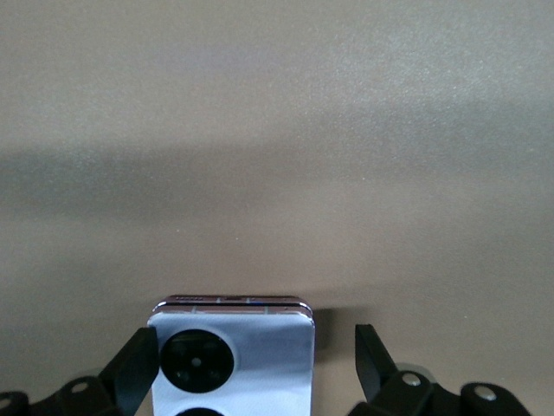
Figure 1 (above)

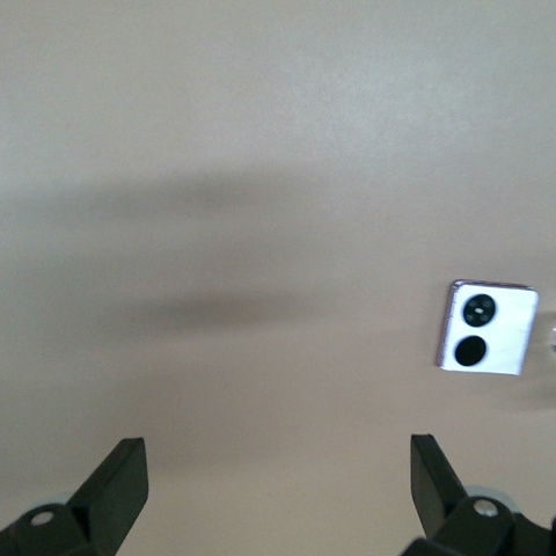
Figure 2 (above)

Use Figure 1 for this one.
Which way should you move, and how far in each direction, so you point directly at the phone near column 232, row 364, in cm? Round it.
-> Left by 1 cm / down by 1 cm.
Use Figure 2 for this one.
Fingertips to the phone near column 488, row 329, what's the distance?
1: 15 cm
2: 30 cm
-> 2: 30 cm
